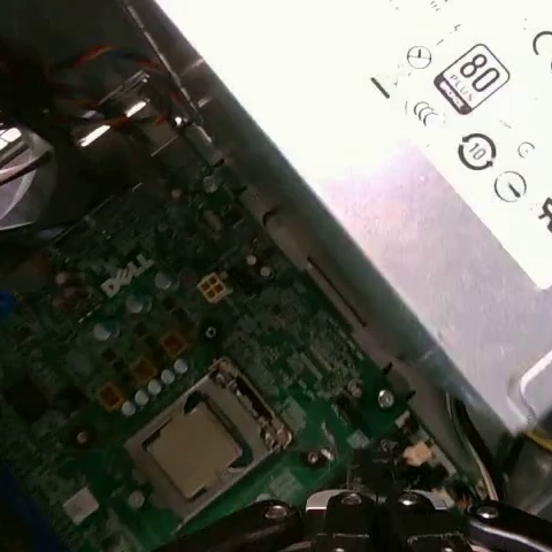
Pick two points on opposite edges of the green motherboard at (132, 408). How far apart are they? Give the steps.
Physical size ≈ 16.2 cm
Opposite edges: (24, 490), (307, 277)
Apparent size = sqrt((307 - 24)^2 + (490 - 277)^2) = 354 px
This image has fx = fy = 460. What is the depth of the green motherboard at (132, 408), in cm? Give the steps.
Depth = focal length * physical size / apparent size = 460 * 16.2 / 354 = 21.1 cm
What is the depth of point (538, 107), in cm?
7.9
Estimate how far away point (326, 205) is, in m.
0.078
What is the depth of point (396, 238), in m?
0.077
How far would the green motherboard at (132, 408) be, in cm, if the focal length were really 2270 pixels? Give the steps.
Depth = focal length * physical size / apparent size = 2270 * 16.2 / 354 = 103.9 cm
